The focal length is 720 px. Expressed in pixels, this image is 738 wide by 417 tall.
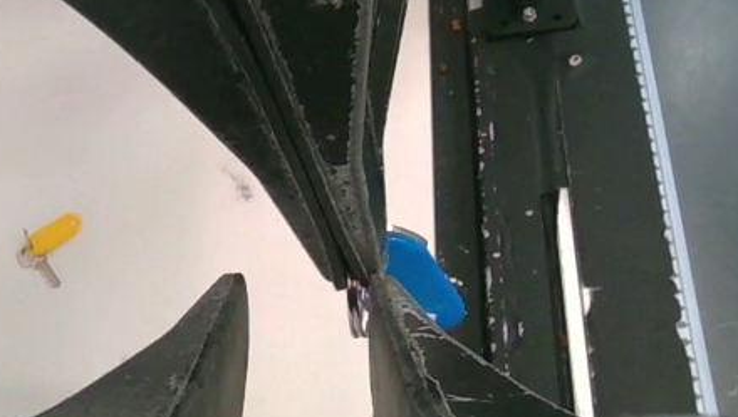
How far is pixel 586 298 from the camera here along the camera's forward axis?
48.0 cm

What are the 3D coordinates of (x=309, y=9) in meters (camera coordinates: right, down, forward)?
(-0.008, -0.026, 0.093)

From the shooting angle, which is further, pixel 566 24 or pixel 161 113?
pixel 161 113

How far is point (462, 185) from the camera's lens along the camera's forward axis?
21.14 inches

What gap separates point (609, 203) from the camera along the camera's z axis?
506 millimetres

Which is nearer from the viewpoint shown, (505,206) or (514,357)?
(514,357)

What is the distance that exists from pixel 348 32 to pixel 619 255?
1.408 ft

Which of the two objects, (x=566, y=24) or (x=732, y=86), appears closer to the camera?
(x=732, y=86)

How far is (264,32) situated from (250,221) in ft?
1.517

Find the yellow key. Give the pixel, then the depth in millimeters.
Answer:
(47, 236), 571 millimeters

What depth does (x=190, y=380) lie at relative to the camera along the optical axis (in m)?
0.089

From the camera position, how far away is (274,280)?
0.528 metres

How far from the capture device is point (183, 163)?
0.584 metres

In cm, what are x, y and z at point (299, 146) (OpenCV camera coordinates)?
(-1.1, -1.0, 11.6)

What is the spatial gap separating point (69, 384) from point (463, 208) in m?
0.318

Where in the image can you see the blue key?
(420, 278)

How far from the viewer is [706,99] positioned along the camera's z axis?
1.731ft

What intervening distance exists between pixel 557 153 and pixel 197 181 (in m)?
0.278

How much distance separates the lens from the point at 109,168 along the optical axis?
594mm
